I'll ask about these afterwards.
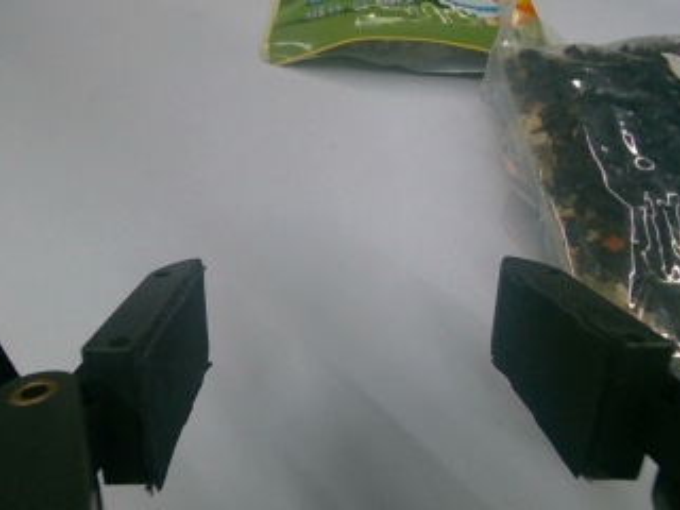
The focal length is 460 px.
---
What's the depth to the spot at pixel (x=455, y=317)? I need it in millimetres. 154 mm
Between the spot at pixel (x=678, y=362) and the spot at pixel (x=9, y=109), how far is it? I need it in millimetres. 274 mm
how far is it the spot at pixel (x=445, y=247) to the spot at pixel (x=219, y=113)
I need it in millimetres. 119 mm
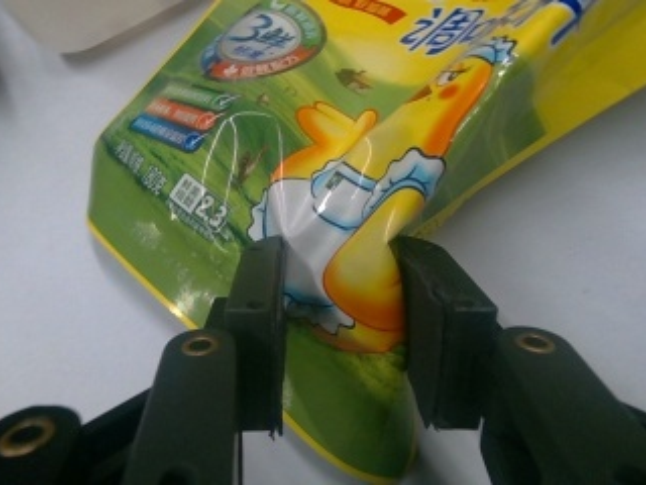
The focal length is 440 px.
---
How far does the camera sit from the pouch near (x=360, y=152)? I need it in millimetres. 95 mm
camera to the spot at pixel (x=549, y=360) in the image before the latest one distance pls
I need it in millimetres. 83 mm
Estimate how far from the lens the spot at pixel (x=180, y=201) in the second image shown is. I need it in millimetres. 115 mm
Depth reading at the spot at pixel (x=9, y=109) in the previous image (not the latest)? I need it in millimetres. 207 mm
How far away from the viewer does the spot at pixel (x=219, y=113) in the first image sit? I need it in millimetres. 210 mm
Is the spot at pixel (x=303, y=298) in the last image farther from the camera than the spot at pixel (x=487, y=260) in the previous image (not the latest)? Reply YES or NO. NO
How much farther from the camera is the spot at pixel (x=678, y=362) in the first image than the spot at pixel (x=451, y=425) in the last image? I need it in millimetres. 48 mm
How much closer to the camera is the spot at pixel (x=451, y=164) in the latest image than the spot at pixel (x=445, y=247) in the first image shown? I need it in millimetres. 79 mm
